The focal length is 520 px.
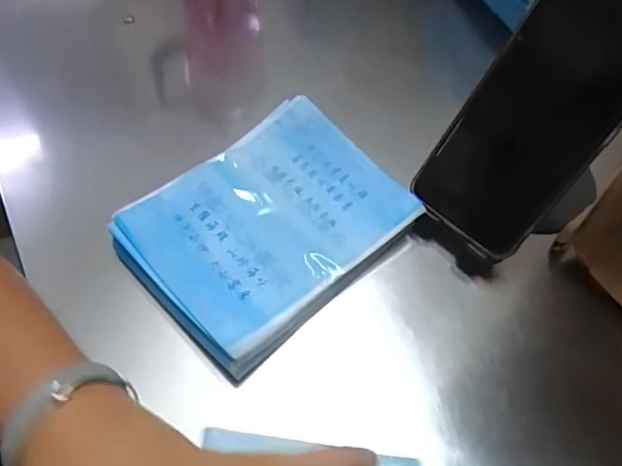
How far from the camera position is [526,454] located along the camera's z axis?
29.0 cm

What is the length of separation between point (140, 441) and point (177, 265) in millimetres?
127

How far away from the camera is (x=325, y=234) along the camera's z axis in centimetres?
33.7

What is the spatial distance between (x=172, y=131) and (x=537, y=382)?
71.4 cm

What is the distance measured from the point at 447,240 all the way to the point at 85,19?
63.2 centimetres

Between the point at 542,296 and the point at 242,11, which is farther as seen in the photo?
the point at 242,11

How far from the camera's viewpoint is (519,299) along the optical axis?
13.49 inches

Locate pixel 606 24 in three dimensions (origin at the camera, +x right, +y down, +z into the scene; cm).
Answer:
(17.2, -12.2, 32.1)

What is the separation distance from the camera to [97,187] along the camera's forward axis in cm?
105.4

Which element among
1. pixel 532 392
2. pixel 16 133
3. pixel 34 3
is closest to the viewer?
pixel 532 392

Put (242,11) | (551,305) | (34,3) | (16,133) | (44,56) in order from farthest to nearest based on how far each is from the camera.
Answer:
(16,133)
(44,56)
(34,3)
(242,11)
(551,305)

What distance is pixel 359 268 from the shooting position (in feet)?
1.08

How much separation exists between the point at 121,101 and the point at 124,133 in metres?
0.08

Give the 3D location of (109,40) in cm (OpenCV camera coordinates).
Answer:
(-29.3, -28.0, 73.8)

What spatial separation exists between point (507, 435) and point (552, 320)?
78 mm

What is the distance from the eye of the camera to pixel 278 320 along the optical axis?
30.0 cm

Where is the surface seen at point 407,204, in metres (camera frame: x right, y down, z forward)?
(0.062, -0.018, 0.345)

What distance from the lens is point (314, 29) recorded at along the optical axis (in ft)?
2.09

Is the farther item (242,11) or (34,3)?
(34,3)

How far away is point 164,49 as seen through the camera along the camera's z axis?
0.69 meters

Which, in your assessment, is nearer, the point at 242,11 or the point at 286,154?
the point at 286,154

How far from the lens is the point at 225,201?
0.34 metres

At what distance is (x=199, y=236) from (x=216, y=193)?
0.118 feet
